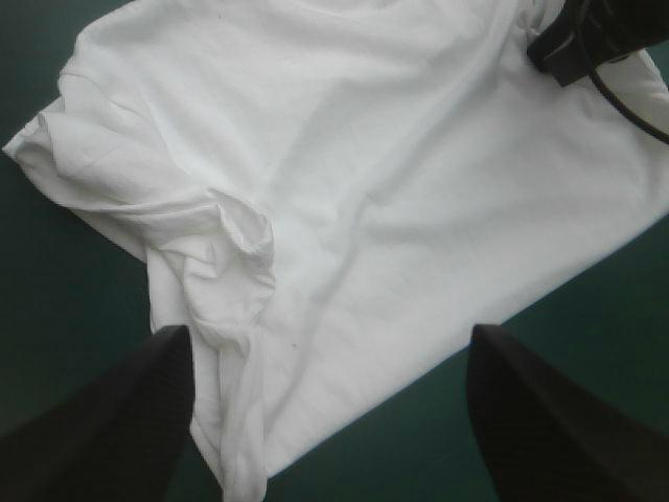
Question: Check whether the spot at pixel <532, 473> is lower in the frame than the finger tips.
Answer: yes

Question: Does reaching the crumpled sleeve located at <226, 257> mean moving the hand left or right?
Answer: left

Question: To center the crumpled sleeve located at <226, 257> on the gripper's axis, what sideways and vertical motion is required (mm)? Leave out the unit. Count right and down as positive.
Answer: (-63, 58)

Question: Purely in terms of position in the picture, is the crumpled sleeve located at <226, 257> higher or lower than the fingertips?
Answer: higher

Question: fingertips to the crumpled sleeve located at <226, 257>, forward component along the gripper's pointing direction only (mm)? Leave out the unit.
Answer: 187

